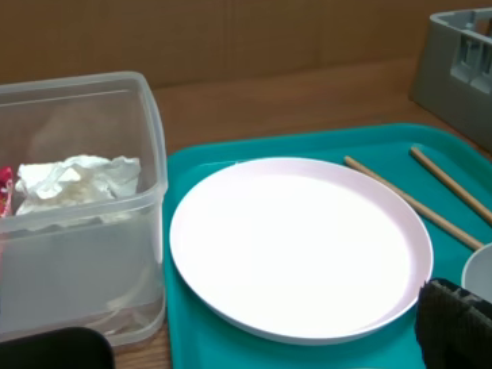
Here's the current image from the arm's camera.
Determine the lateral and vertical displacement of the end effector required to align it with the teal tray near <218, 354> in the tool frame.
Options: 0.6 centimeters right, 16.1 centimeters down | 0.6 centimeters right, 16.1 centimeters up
0.6 centimeters right, 16.1 centimeters down
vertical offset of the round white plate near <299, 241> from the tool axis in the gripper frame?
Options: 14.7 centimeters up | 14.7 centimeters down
14.7 centimeters down
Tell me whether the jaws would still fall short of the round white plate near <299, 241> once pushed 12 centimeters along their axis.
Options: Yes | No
Yes
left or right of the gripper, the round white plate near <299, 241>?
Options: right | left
right
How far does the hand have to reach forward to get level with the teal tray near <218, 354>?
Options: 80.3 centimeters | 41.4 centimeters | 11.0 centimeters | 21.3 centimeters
11.0 centimeters
